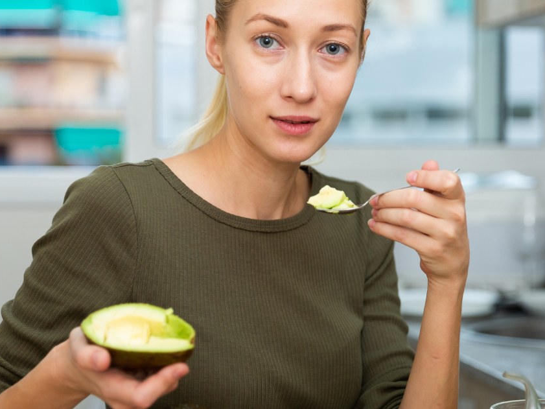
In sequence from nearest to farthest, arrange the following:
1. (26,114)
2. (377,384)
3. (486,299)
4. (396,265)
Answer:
(377,384), (486,299), (396,265), (26,114)

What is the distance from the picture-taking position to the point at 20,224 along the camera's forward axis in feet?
7.67

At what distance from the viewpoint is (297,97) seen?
1.10 metres

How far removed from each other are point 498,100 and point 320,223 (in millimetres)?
1566

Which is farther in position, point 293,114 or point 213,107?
point 213,107

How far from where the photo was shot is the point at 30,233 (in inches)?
91.9

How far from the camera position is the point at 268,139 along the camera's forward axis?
1149 mm

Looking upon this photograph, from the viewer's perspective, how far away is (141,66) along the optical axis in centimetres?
246

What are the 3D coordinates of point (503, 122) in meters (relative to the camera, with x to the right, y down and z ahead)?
(0.76, -0.27, 2.73)

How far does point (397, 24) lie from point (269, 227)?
1618 mm

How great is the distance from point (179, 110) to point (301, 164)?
1.12 metres

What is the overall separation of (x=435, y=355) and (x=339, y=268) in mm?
253

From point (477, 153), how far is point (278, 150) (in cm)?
163

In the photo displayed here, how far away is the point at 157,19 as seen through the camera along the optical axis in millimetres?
2480

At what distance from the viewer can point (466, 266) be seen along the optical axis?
3.64 feet

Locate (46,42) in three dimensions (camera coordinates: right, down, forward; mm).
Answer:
(-1344, -966, 4852)

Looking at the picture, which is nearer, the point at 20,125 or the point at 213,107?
the point at 213,107

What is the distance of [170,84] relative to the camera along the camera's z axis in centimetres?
253

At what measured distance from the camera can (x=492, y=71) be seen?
276cm

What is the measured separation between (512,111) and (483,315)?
104 centimetres

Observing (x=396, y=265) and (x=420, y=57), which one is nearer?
(x=396, y=265)

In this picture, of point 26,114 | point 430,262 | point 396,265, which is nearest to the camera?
point 430,262

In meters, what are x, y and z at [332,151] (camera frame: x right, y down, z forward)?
(0.19, -0.16, 2.56)
